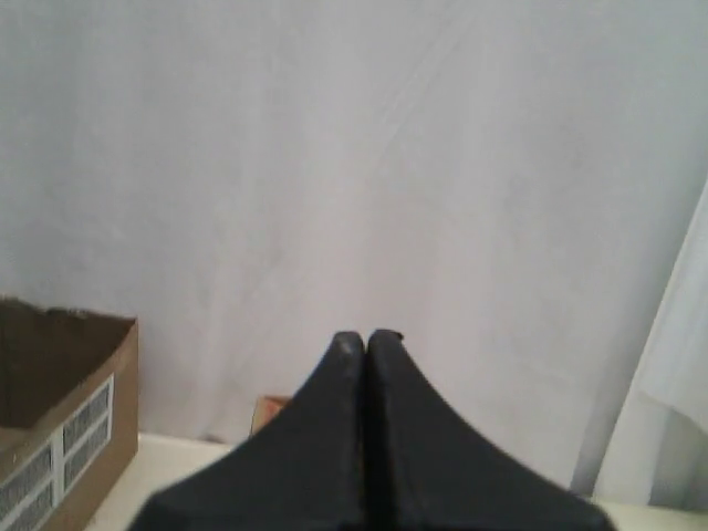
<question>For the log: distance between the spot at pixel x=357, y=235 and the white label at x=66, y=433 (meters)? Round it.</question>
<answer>0.36 meters</answer>
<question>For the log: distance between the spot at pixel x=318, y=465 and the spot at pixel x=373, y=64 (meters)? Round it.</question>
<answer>0.59 meters</answer>
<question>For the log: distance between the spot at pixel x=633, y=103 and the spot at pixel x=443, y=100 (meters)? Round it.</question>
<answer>0.21 meters</answer>
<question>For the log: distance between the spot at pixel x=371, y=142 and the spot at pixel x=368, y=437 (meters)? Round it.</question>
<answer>0.55 meters</answer>
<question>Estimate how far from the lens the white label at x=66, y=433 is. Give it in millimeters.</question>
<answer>512 millimeters</answer>
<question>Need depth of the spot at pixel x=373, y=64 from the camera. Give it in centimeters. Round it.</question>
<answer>61 centimeters</answer>
